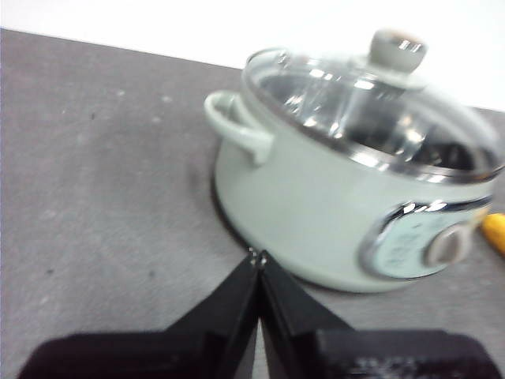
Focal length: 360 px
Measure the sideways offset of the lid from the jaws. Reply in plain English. Just about 18cm to the right.
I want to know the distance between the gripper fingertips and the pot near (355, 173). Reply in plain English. 13cm away.
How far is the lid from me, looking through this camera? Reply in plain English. Approximately 40cm.
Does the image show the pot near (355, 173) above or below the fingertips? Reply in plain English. In the image, the pot near (355, 173) is above the fingertips.
